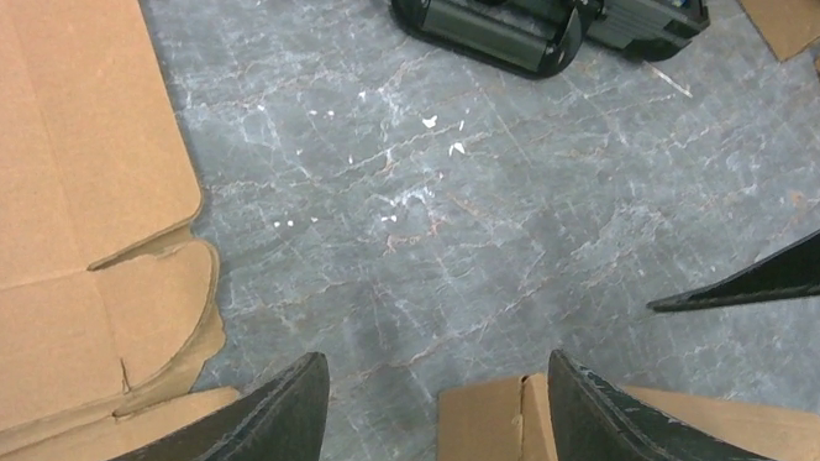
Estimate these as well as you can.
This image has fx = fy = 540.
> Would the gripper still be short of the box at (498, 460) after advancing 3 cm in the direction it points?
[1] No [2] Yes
1
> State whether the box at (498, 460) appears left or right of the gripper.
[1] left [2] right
2
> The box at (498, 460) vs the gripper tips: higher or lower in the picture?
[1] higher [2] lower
2
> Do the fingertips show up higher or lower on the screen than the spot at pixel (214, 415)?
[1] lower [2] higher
2
